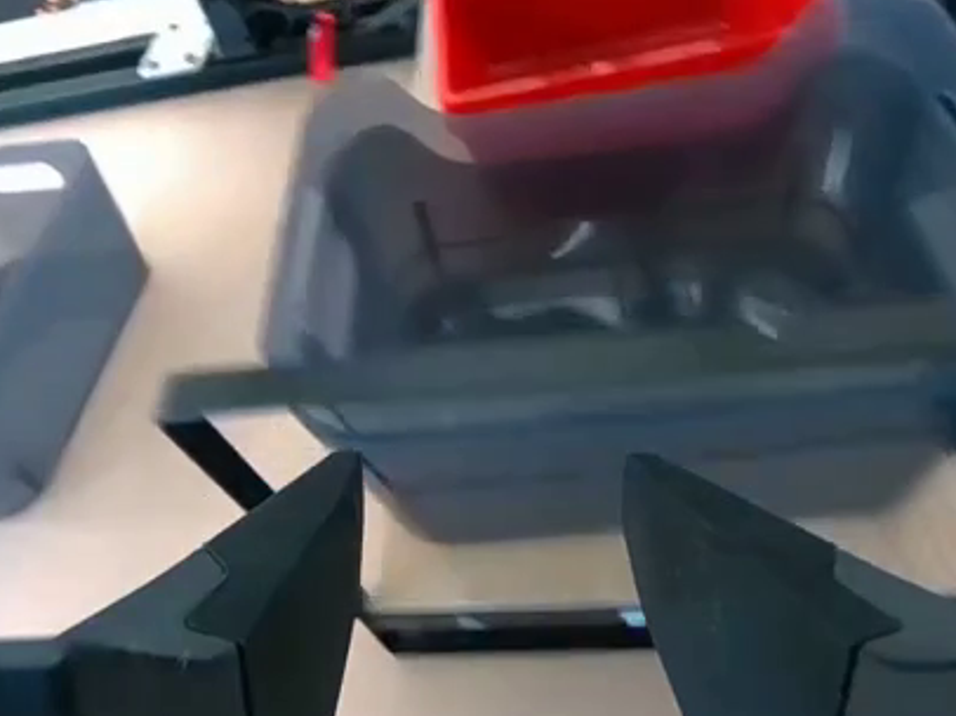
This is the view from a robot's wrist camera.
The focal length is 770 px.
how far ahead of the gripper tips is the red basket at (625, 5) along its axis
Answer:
31.1 cm
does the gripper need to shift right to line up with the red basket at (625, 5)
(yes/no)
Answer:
yes
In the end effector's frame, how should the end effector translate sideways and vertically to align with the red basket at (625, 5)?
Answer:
8.6 cm to the right and 8.8 cm up
